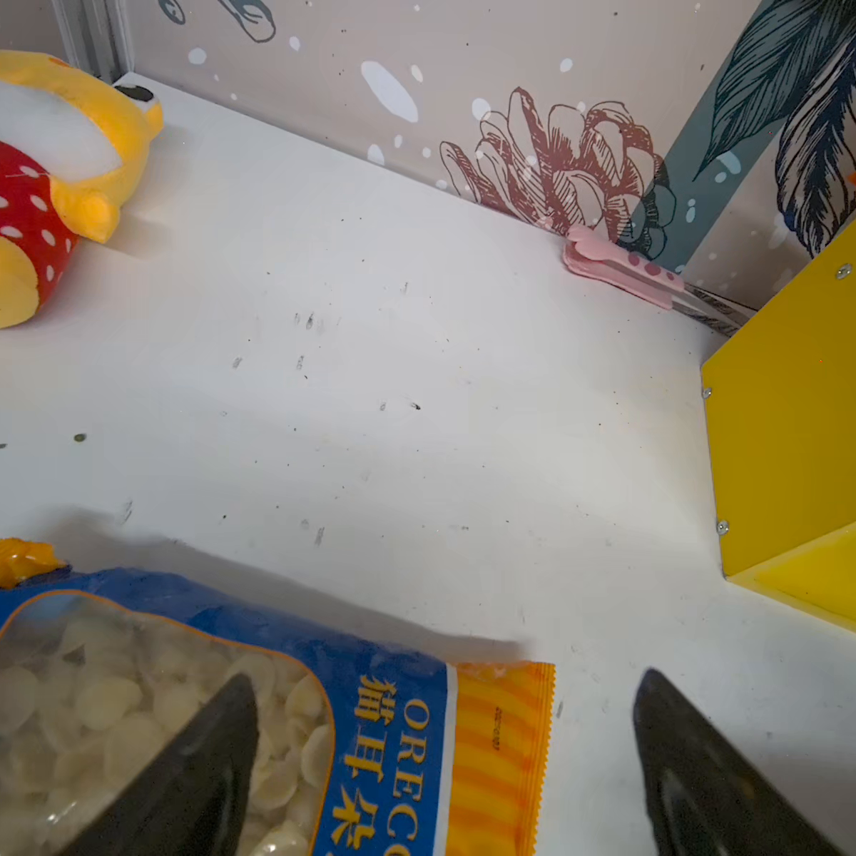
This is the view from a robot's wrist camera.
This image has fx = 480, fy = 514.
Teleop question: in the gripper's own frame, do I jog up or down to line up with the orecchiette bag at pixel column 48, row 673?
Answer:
Down.
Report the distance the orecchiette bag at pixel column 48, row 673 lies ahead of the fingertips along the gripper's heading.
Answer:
Approx. 51 mm.
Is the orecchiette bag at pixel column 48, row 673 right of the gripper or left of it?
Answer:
Left.
